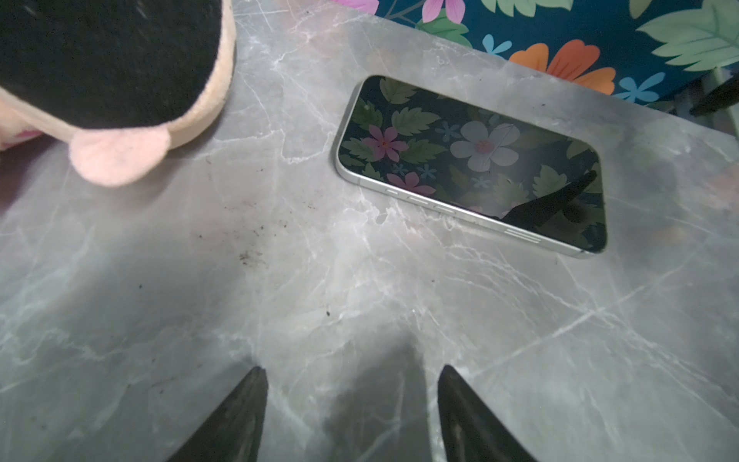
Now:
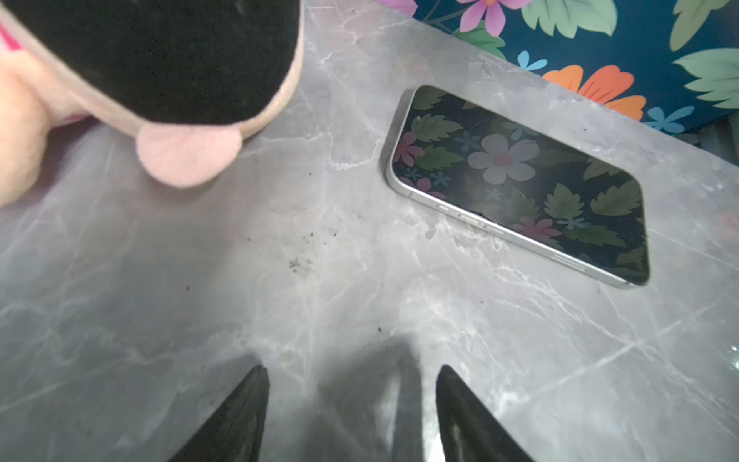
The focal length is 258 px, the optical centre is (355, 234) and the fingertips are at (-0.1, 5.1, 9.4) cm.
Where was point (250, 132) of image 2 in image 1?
[186, 132]
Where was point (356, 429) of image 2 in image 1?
[303, 410]
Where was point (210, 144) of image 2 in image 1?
[138, 145]
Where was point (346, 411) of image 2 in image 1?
[293, 394]
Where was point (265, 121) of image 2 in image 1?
[194, 119]
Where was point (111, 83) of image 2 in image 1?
[33, 94]
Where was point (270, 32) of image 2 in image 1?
[182, 33]
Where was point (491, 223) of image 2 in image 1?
[440, 203]
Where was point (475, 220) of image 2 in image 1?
[424, 201]
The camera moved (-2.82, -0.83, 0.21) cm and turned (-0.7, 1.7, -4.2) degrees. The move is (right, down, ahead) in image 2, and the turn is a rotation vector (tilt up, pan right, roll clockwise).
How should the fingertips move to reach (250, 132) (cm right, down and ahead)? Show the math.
Match in image 1: (186, 132)
Lens distortion: small
Corrected for the turn = (186, 132) rotated by (0.7, -1.7, 4.2) degrees = (182, 114)
Shift in x = 182 − 250 = -68 px
Pixels from centre = 182 − 355 = -173 px
Depth = (focal length × move right − pixels from centre × move ahead) / shift = (258 × (-2.82) − (-173) × 0.21) / (-68) = (-727.56 − (-36.33)) / (-68) = -691.23 / (-68) = 10.2 cm
Right of the camera ≈ -4.2 cm
Down from the camera ≈ -3.8 cm
Offset = (right, down, depth) − fingertips = (-4.2, -3.8, 10.2) − (-0.1, 5.1, 9.4) = (-4.1, -8.9, 0.8) cm
Would the fingertips close on that exact spot? no
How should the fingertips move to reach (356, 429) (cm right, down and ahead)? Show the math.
Match in image 1: (303, 410)
Lens distortion: small
Corrected for the turn = (303, 410) rotated by (0.7, -1.7, 4.2) degrees = (283, 402)
Shift in x = 283 − 356 = -73 px
Pixels from centre = 283 − 355 = -72 px
Depth = (focal length × move right − pixels from centre × move ahead) / shift = (258 × (-2.82) − (-72) × 0.21) / (-73) = (-727.56 − (-15.12)) / (-73) = -712.44 / (-73) = 9.8 cm
Right of the camera ≈ 0.1 cm
Down from the camera ≈ 6.9 cm
Offset = (right, down, depth) − fingertips = (0.1, 6.9, 9.8) − (-0.1, 5.1, 9.4) = (0.2, 1.8, 0.4) cm
Would the fingertips close on that exact spot? no
